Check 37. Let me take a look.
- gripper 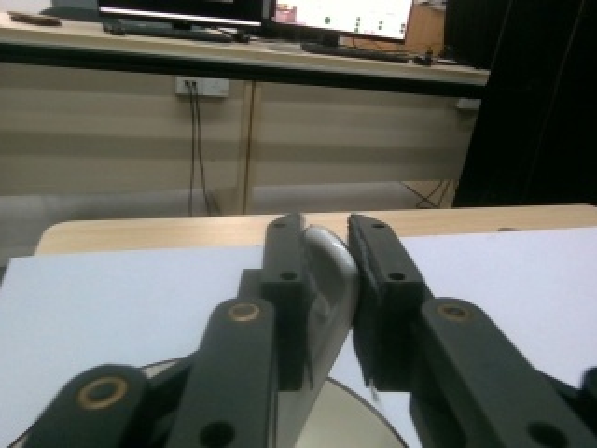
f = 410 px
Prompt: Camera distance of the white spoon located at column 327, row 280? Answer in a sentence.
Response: The camera sees the white spoon located at column 327, row 280 at a depth of 9 centimeters.

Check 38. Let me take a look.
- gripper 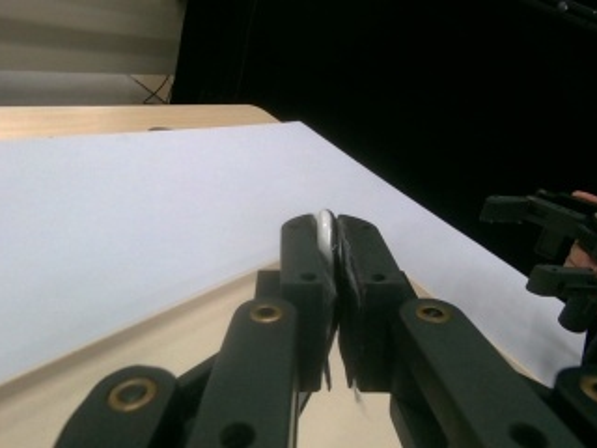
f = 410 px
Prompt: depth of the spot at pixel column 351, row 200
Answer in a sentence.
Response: From the viewpoint of this photo, the spot at pixel column 351, row 200 is 52 centimeters away.

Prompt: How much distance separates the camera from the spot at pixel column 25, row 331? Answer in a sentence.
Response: The spot at pixel column 25, row 331 has a depth from the camera of 23 centimeters.

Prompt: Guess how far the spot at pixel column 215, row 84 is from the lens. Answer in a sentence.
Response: From the viewpoint of this photo, the spot at pixel column 215, row 84 is 150 centimeters away.

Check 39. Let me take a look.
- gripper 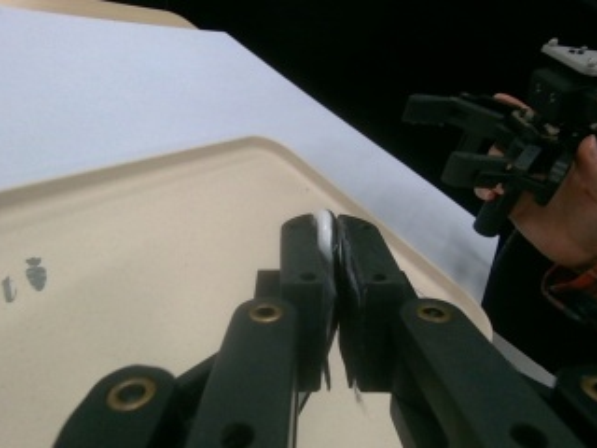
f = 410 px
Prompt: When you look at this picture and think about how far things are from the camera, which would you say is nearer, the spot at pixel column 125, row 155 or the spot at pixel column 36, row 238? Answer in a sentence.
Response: Between the spot at pixel column 125, row 155 and the spot at pixel column 36, row 238, the lens is nearest to the spot at pixel column 36, row 238.

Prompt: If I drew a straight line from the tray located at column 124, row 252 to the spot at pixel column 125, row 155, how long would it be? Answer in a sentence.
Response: The 3D distance between the tray located at column 124, row 252 and the spot at pixel column 125, row 155 comes to 10 centimeters.

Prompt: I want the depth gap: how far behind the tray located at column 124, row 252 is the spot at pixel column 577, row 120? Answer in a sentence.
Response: The spot at pixel column 577, row 120 is more remote from the camera than the tray located at column 124, row 252 by 8 centimeters.

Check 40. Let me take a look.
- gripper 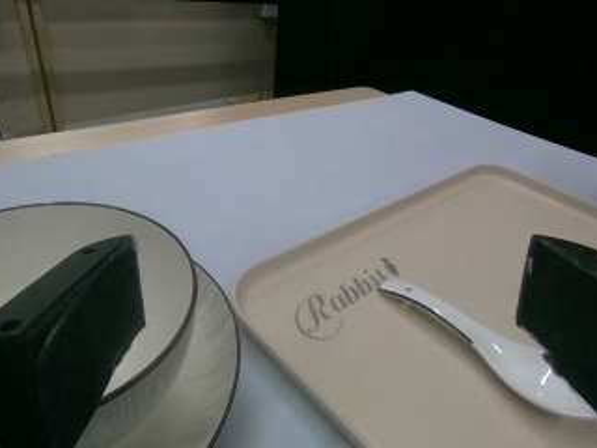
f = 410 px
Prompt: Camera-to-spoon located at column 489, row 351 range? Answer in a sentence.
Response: The camera is separated from the spoon located at column 489, row 351 by 24 centimeters.

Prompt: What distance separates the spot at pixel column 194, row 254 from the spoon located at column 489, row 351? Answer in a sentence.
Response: The estimated distance from the spoon located at column 489, row 351 to the spot at pixel column 194, row 254 is 20 centimeters.

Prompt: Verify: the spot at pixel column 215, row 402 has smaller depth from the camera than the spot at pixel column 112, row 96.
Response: yes

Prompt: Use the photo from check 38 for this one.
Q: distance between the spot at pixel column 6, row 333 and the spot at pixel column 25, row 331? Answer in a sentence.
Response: As the crow flies, the spot at pixel column 6, row 333 to the spot at pixel column 25, row 331 is 1 centimeter.

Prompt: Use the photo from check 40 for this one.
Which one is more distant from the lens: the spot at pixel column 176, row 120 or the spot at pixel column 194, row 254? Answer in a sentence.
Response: Of the two, the spot at pixel column 176, row 120 and the spot at pixel column 194, row 254, the farther is the spot at pixel column 176, row 120.

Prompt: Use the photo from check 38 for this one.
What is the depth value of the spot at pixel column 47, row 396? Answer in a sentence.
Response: The range from the camera to the spot at pixel column 47, row 396 is 20 centimeters.

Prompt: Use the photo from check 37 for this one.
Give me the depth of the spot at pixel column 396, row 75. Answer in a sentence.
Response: Measured from the camera, the spot at pixel column 396, row 75 is 113 centimeters away.

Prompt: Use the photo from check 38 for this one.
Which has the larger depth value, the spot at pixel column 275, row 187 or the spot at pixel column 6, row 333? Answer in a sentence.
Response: Of the spot at pixel column 275, row 187 and the spot at pixel column 6, row 333, the camera is farther from the spot at pixel column 275, row 187.

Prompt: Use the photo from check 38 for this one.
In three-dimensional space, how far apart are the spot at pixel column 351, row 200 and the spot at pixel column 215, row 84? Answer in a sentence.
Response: Going straight from the spot at pixel column 351, row 200 to the spot at pixel column 215, row 84 covers 116 centimeters.

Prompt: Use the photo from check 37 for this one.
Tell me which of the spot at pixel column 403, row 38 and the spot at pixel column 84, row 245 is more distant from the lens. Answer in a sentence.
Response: Of the spot at pixel column 403, row 38 and the spot at pixel column 84, row 245, the more remote from the camera is the spot at pixel column 403, row 38.

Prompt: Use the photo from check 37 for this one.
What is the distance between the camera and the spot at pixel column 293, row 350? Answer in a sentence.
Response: The distance from the camera to the spot at pixel column 293, row 350 comes out to 8 centimeters.

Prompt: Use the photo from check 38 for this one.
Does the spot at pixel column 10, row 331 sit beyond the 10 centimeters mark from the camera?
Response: yes

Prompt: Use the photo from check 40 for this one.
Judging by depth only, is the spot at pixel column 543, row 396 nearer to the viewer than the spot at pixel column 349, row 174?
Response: yes

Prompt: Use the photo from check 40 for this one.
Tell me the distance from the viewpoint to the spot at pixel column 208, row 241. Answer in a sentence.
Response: The camera depth at the spot at pixel column 208, row 241 is 30 centimeters.

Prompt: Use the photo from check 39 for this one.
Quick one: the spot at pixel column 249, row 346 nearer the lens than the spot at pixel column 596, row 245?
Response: yes

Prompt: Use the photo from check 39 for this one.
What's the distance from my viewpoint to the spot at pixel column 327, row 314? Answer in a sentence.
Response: From the lens, the spot at pixel column 327, row 314 is about 8 centimeters away.

